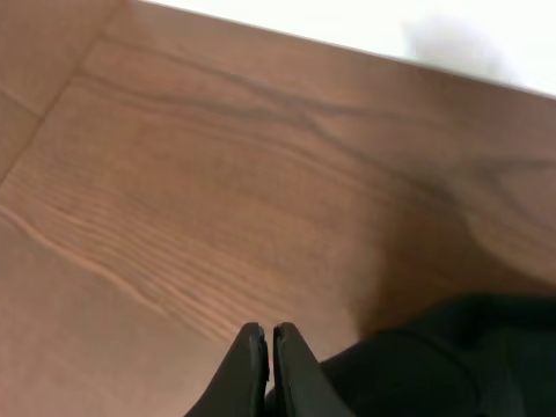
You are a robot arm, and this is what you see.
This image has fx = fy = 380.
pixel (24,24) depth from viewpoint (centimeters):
43.1
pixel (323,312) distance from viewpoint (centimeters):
34.9
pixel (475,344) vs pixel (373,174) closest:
pixel (475,344)
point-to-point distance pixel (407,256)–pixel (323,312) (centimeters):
9.3
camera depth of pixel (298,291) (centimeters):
35.9
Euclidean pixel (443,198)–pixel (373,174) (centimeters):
6.9
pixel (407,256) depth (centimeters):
35.1
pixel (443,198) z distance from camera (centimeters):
36.1
